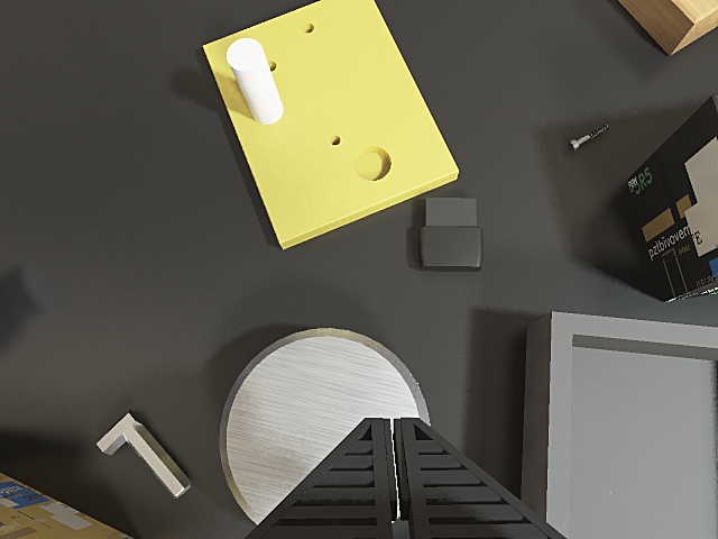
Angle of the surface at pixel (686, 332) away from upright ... 90 deg
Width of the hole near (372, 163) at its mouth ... 1.9 cm
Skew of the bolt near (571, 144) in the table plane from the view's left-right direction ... 29 deg
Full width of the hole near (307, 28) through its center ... 0.6 cm
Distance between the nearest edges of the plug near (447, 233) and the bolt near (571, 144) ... 5.7 cm
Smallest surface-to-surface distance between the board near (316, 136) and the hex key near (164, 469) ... 10.2 cm
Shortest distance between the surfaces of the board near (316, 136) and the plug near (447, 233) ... 0.6 cm
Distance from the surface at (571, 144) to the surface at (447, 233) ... 7.9 cm
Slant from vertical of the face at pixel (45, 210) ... 90 deg
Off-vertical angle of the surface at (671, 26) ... 0 deg
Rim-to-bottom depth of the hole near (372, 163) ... 0.7 cm
